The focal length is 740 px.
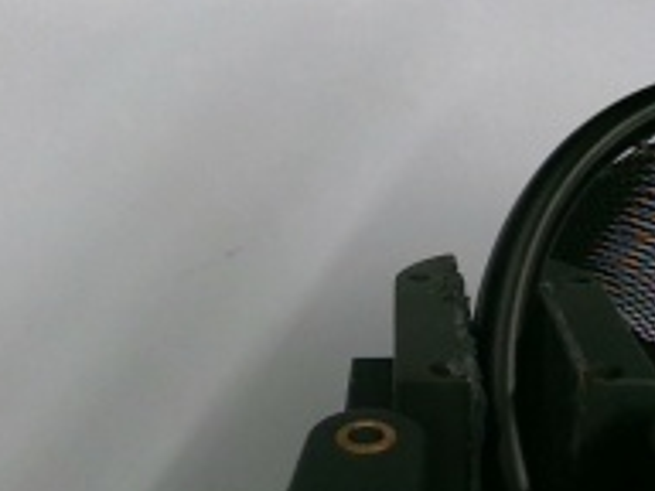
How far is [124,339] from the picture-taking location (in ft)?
0.579

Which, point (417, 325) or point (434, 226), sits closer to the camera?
point (417, 325)

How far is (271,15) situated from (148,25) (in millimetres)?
33

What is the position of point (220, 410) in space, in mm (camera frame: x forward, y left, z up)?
(171, 24, -38)

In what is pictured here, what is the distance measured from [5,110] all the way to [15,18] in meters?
0.028

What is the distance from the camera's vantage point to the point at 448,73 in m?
0.212

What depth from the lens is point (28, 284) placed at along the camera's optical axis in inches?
7.09

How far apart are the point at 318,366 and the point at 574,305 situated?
9.5 cm

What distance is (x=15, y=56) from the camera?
0.204 m

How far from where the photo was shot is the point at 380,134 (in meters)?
0.203

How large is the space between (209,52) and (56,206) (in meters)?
0.058

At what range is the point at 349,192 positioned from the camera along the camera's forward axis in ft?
0.641

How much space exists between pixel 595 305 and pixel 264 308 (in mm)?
103

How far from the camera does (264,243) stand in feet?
0.617

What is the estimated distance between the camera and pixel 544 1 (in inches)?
8.89

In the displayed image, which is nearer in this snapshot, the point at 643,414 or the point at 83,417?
the point at 643,414

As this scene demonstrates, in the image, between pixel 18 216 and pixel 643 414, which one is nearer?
pixel 643 414

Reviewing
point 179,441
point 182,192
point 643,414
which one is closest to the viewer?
point 643,414

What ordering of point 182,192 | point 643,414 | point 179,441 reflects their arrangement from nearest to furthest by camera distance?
1. point 643,414
2. point 179,441
3. point 182,192

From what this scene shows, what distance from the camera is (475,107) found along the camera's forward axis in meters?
0.209

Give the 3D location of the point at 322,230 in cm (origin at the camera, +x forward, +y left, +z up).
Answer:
(19.1, 0.1, 0.4)

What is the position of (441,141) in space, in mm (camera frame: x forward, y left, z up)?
(204, -32, 29)
